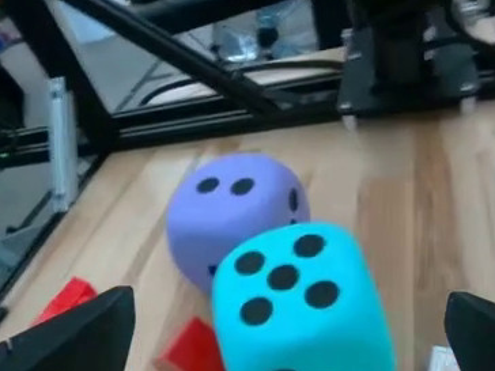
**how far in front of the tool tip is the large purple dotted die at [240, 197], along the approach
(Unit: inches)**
7.1 in

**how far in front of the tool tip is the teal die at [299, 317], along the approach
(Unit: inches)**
3.2 in

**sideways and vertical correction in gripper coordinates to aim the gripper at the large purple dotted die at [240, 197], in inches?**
0.7 in to the left; 1.0 in down

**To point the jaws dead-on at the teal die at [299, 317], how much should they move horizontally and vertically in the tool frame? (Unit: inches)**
0.5 in to the right; 2.1 in down

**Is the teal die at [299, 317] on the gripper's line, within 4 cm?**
no

